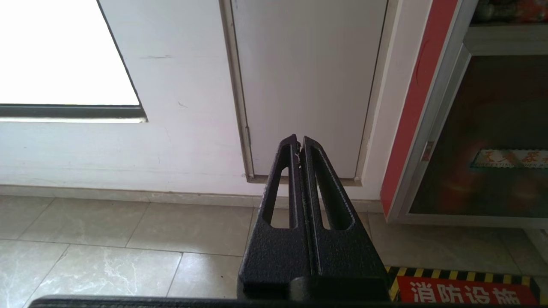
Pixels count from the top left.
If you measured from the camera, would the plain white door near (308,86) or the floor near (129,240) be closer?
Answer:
Should be the plain white door.
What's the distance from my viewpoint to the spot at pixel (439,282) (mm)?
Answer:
About 1178 mm.
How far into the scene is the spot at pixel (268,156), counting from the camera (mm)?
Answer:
Roughly 1356 mm.
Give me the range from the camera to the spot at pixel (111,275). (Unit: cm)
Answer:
Roughly 128.7 cm from the viewpoint.
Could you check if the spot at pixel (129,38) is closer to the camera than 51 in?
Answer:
Yep.
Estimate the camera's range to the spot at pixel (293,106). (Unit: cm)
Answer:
Close to 116.3 cm.
